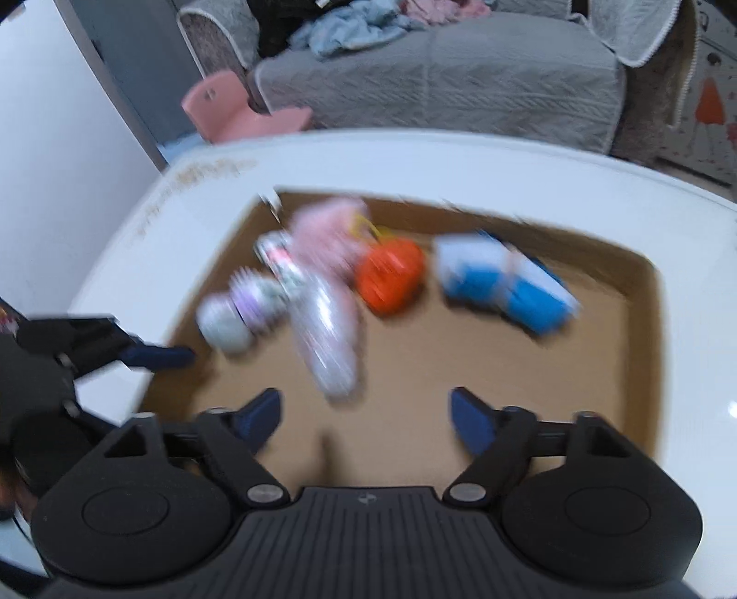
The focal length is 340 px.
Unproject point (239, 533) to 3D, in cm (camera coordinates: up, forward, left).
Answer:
(-3.5, 4.4, 2.1)

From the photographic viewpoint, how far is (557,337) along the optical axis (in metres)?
0.196

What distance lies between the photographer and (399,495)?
57 mm

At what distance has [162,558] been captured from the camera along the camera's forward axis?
1.36 inches

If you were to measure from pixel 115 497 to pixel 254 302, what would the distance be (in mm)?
189

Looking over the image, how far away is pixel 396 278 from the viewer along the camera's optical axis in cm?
20.5

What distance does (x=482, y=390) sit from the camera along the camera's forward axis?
7.65 inches

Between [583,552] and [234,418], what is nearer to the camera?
[583,552]

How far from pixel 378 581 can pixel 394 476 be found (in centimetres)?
15.8

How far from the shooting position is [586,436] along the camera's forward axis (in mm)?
73

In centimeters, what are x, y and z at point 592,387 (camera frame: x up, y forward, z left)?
(-4.2, 17.7, -13.7)

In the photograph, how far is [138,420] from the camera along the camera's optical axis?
75 millimetres

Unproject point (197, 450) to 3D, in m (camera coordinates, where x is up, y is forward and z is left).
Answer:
(-0.035, 0.078, 0.047)

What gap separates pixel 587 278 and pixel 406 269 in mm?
131

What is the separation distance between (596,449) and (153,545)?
10.1 centimetres

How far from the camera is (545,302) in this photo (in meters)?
0.179

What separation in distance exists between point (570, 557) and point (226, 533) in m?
0.055

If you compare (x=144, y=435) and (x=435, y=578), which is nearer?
(x=435, y=578)

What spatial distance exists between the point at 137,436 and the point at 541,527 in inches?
3.78

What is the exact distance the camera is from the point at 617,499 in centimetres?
4.6
